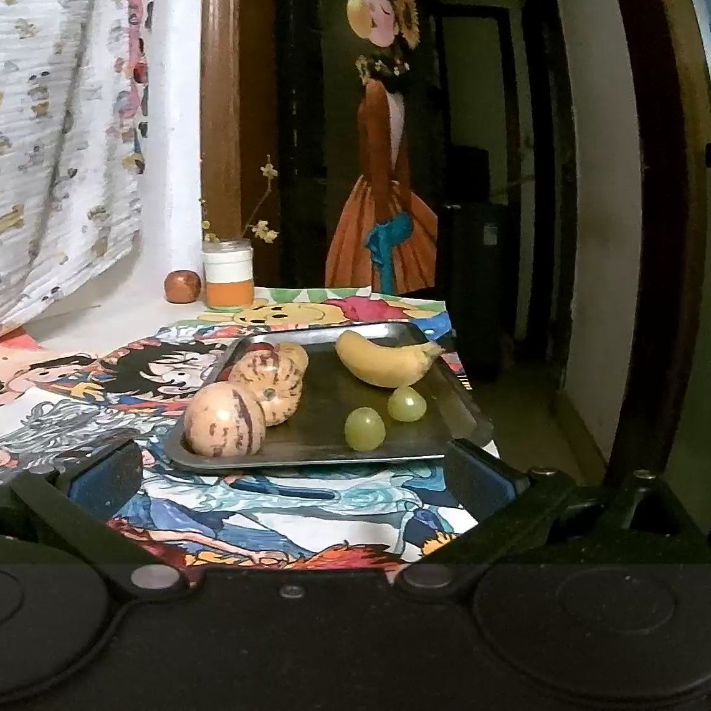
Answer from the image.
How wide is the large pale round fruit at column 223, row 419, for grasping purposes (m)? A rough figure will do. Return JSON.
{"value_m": 0.05}
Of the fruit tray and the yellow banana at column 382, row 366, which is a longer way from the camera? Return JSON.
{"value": "yellow banana"}
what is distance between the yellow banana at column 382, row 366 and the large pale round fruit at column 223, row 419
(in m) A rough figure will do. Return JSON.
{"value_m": 0.15}
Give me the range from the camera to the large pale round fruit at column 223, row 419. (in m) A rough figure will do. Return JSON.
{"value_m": 0.26}
